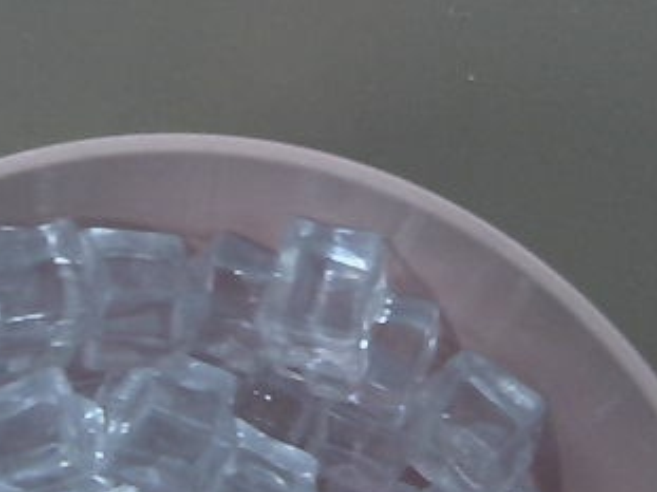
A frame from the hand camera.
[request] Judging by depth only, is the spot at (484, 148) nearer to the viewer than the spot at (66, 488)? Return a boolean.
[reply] False
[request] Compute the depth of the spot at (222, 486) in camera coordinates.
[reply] It's roughly 19.7 centimetres from the lens.
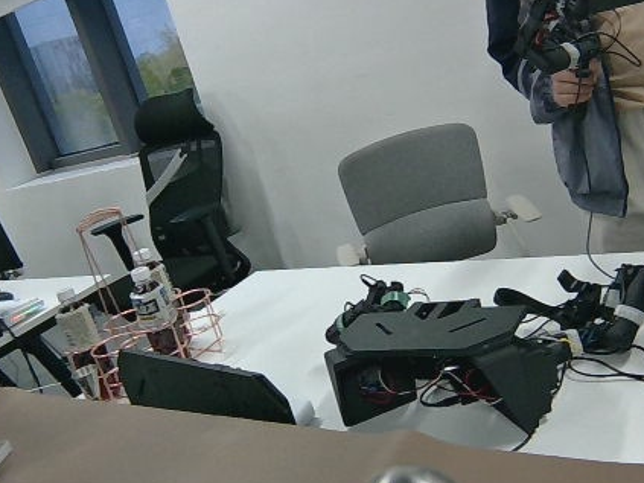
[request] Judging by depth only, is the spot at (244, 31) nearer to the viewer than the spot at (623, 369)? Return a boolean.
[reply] False
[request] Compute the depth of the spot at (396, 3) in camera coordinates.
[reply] It's roughly 259.1 centimetres from the lens.
